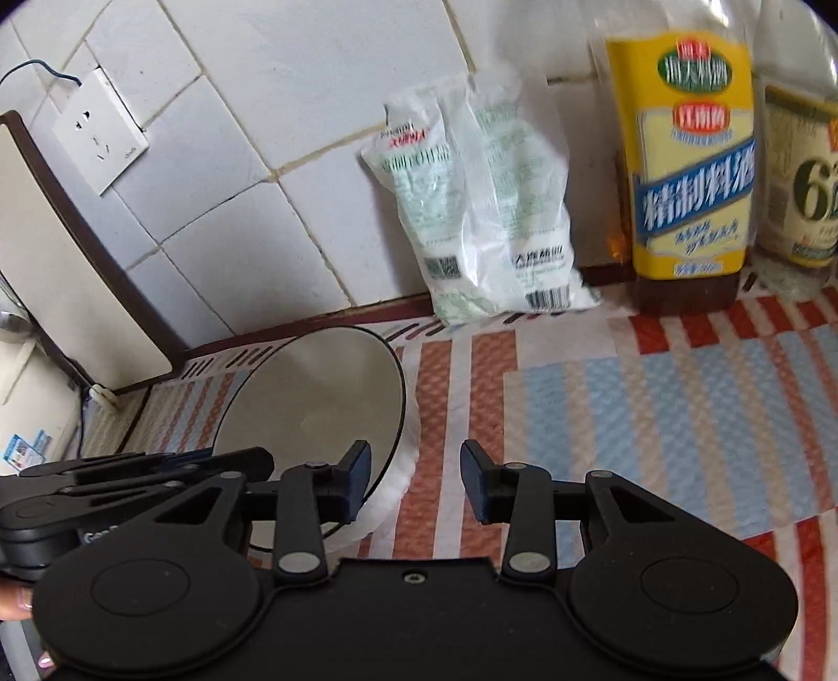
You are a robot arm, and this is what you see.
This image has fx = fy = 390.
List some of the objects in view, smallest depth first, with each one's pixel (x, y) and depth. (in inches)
- yellow label bottle: [685, 101]; 4.2 in
- white panel: [300, 77]; 7.2 in
- white plastic packet: [475, 166]; 7.8 in
- white panel: [198, 157]; 8.9 in
- white panel: [355, 223]; 10.5 in
- white panel: [251, 257]; 11.9 in

